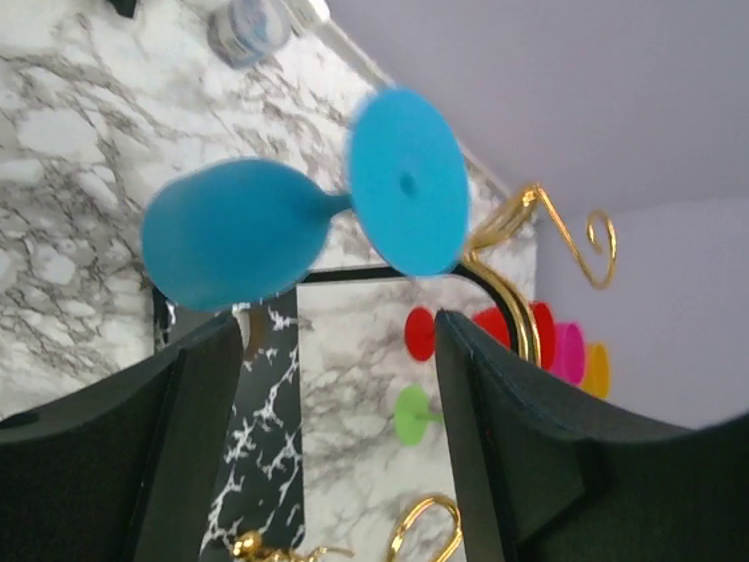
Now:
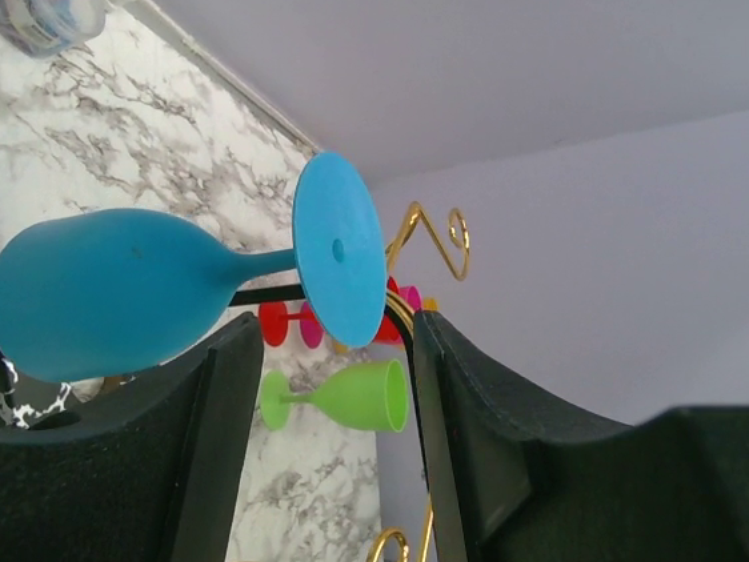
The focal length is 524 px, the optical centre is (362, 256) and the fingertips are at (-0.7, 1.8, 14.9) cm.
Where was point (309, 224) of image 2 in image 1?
[374, 150]
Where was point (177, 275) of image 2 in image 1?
[275, 209]
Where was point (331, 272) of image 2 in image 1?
[396, 206]
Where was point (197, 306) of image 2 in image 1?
[290, 242]
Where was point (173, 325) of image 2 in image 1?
[268, 255]
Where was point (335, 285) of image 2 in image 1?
[400, 221]
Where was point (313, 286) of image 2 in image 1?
[370, 217]
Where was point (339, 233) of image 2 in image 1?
[411, 168]
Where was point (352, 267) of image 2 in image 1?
[425, 206]
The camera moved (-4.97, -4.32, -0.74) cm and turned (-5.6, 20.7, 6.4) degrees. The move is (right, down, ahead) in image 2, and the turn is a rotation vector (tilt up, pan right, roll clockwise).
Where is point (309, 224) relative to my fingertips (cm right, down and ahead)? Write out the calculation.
Match in image 1: (374, 150)
Lens distortion: small
Corrected for the turn = (374, 150) rotated by (5.6, -20.7, -6.4) degrees = (159, 97)
Disparity in x = 159 − 309 = -150 px
Pixels from centre = 159 − 362 = -203 px
Depth = (focal length × move right − pixels from centre × move ahead) / disparity = (524 × (-4.97) − (-203) × (-0.74)) / (-150) = (-2604.28 − 150.22) / (-150) = -2754.5 / (-150) = 18.4 cm
Right of the camera = (x − centre x) × depth / focal length = (309 − 362) × 18.4 / 524 = -1.9 cm
Down from the camera = (y − centre y) × depth / focal length = (224 − 256) × 18.4 / 524 = -1.1 cm
Offset = (right, down, depth) − fingertips = (-1.9, -1.1, 18.4) − (-0.7, 1.8, 14.9) = (-1.2, -2.9, 3.5) cm
Between the fingers? no
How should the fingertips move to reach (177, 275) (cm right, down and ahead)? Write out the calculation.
Match in image 1: (275, 209)
Lens distortion: small
Corrected for the turn = (275, 209) rotated by (5.6, -20.7, -6.4) degrees = (46, 169)
Disparity in x = 46 − 177 = -131 px
Pixels from centre = 46 − 362 = -316 px
Depth = (focal length × move right − pixels from centre × move ahead) / disparity = (524 × (-4.97) − (-316) × (-0.74)) / (-131) = (-2604.28 − 233.84) / (-131) = -2838.12 / (-131) = 21.7 cm
Right of the camera = (x − centre x) × depth / focal length = (177 − 362) × 21.7 / 524 = -7.7 cm
Down from the camera = (y − centre y) × depth / focal length = (275 − 256) × 21.7 / 524 = 0.8 cm
Offset = (right, down, depth) − fingertips = (-7.7, 0.8, 21.7) − (-0.7, 1.8, 14.9) = (-7.0, -1.0, 6.8) cm
Between the fingers? no
